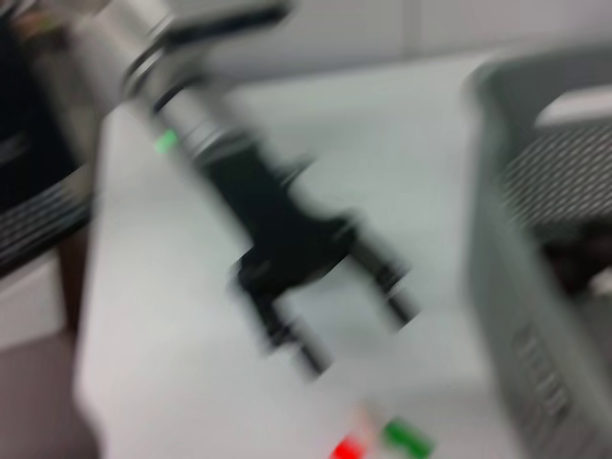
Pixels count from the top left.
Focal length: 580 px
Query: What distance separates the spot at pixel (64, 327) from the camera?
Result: 0.730 m
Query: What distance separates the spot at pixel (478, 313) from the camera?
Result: 0.448 m
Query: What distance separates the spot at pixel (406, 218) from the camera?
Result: 0.521 m
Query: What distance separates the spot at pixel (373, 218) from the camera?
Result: 0.526 m
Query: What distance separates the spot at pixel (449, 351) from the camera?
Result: 0.430 m
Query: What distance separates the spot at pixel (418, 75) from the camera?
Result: 0.667 m
